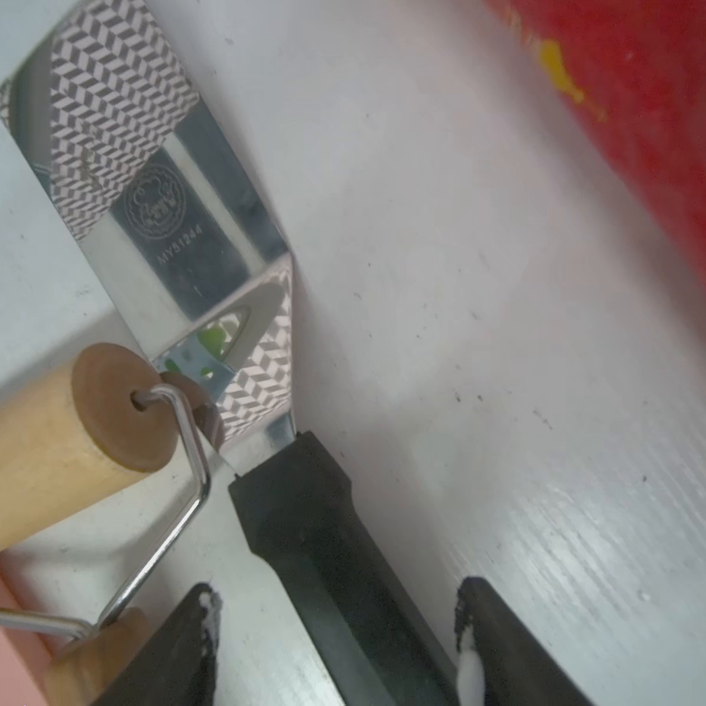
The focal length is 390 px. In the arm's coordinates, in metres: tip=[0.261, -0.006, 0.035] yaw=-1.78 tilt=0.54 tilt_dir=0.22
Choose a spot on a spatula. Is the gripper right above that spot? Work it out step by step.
Spatula: pixel (306, 519)
Where the gripper would land: (327, 586)
Offset right in the picture ≈ -0.006 m
Offset up in the picture ≈ 0.015 m
Picture right, in the arm's axes = (cos(yaw), sin(yaw)) = (cos(-1.78), sin(-1.78)) = (-0.208, -0.978)
Picture up, in the arm's axes = (-sin(yaw), cos(yaw)) = (0.978, -0.208)
Move = offset right * picture right + offset up * picture up = -0.006 * (-0.208, -0.978) + 0.015 * (0.978, -0.208) = (0.016, 0.003) m
Target = tip + move = (0.261, -0.006) + (0.016, 0.003) = (0.277, -0.003) m
Length of the move = sqrt(0.016^2 + 0.003^2) = 0.016 m
Lined up (within 0.02 m)? 0.016 < 0.02, so yes
